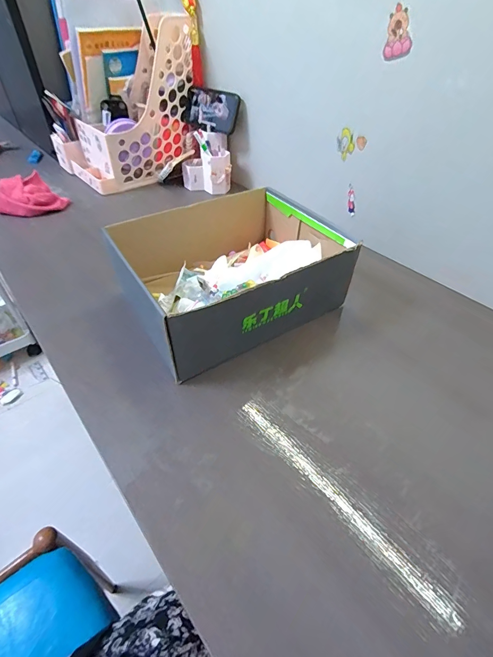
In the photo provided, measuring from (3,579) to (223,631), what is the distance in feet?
1.64

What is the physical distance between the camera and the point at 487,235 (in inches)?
18.75

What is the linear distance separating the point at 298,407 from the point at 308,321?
144 millimetres

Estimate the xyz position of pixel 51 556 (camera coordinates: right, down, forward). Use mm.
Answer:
(-322, 377, 551)

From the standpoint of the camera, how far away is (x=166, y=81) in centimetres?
75.6

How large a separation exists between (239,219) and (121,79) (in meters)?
0.50

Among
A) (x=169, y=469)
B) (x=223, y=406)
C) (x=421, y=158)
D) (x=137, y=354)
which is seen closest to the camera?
(x=169, y=469)

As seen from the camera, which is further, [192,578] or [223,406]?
[223,406]

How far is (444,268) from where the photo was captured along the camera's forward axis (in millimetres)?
535

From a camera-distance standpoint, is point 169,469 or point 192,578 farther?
point 169,469

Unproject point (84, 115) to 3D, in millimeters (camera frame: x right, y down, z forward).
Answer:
(-384, -506, 793)

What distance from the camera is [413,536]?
0.29m

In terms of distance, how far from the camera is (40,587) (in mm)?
520

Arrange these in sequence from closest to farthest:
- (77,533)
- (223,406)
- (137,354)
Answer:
(223,406), (137,354), (77,533)

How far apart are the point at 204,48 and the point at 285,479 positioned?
90.5cm

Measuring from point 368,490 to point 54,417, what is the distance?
1.38 metres

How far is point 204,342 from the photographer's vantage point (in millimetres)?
423

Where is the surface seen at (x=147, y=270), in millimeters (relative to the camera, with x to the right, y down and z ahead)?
(-162, -94, 545)

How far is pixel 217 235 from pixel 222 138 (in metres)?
0.36

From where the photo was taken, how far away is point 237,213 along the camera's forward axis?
567 mm

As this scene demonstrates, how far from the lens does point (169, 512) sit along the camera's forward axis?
0.993 feet

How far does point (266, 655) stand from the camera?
0.798 feet

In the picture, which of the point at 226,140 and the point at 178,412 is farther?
the point at 226,140
